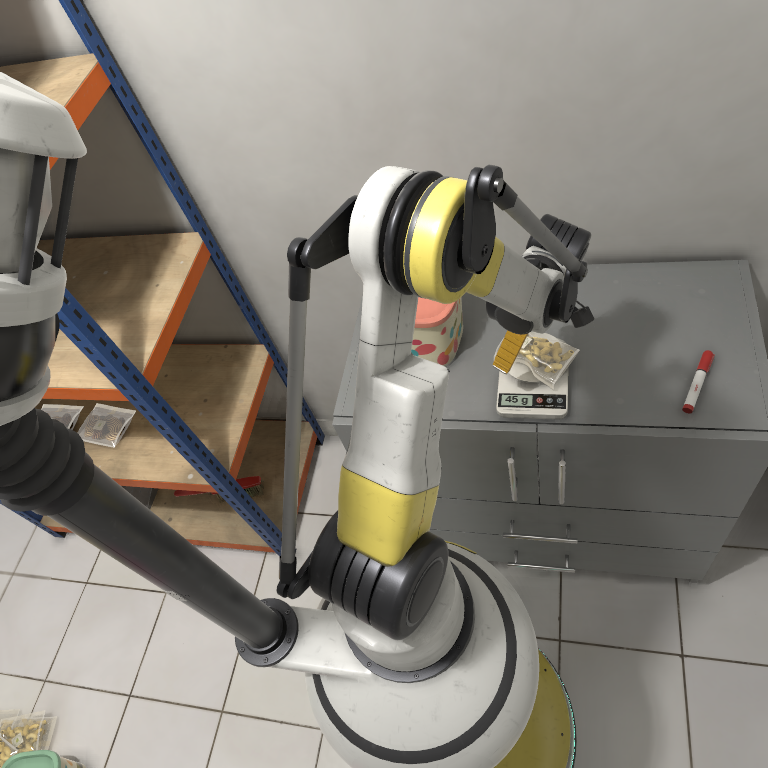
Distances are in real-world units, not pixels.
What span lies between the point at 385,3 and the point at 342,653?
0.969 meters

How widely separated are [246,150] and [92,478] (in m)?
0.955

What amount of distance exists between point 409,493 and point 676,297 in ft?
2.981

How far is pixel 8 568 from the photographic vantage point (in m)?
2.197

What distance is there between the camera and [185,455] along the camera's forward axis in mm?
1451

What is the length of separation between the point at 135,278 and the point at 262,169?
387 mm

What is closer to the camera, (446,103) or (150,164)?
(446,103)

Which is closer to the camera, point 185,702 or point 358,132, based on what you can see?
point 358,132

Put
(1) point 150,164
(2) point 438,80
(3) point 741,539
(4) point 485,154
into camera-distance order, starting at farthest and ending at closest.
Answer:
(3) point 741,539 → (1) point 150,164 → (4) point 485,154 → (2) point 438,80

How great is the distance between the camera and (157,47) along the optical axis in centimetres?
113.3

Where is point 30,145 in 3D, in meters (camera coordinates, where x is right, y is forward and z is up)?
(-0.178, 0.321, 0.120)

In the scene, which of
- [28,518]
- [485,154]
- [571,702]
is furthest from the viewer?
[28,518]

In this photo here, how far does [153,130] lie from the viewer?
4.211 feet

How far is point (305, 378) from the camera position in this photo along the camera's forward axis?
1962 millimetres

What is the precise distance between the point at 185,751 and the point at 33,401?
5.570 feet

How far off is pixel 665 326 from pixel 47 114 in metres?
1.157

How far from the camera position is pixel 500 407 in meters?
1.186

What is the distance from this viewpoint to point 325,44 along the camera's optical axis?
1077 mm

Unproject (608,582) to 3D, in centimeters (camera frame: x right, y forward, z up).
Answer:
(61.7, 175.6, -54.6)

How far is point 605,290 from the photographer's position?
132.0cm

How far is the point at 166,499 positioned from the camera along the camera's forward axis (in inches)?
82.72

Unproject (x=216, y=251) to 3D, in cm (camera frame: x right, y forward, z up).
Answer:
(-39.6, 151.1, 31.4)
